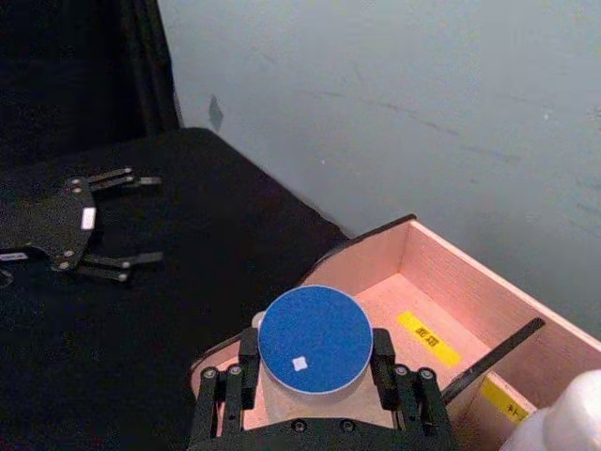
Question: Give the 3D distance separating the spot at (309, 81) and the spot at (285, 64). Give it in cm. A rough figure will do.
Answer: about 5 cm

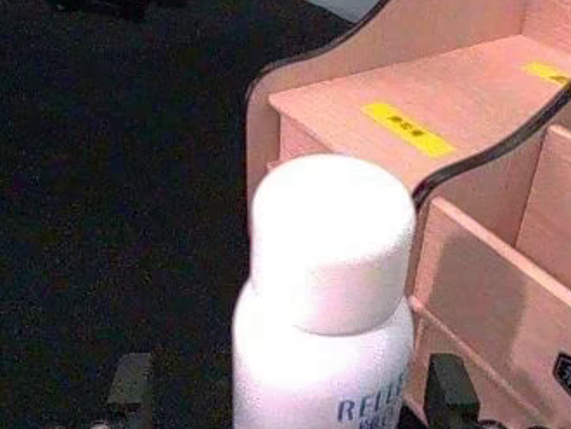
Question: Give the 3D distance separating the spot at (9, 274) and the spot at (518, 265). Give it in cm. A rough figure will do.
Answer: about 24 cm

